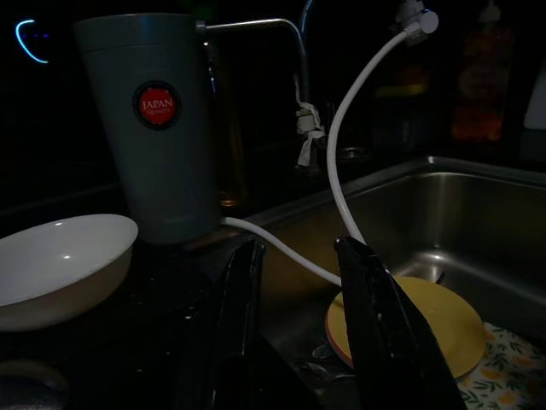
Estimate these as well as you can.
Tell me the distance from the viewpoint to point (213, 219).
The depth is 44.3 cm.
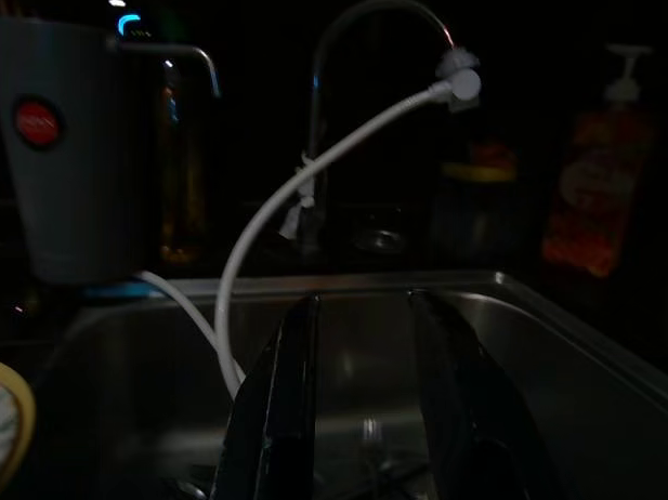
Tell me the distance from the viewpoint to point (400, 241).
The depth is 62.9 cm.
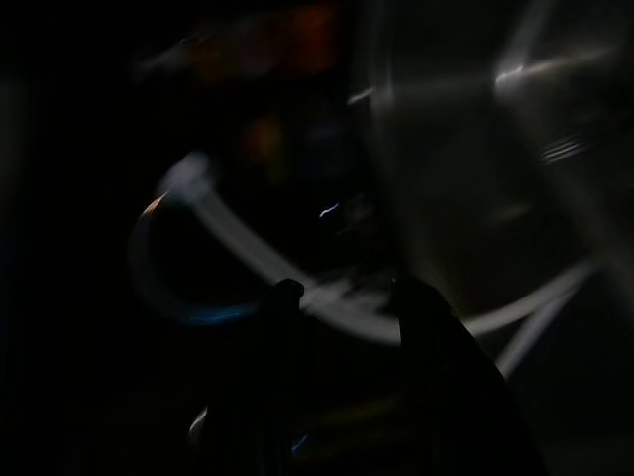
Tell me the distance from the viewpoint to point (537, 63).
The depth is 49.2 cm.
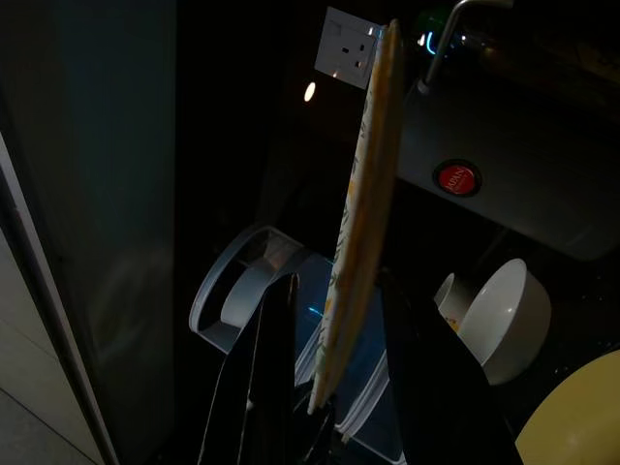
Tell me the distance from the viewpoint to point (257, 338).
The depth is 7.6 cm.
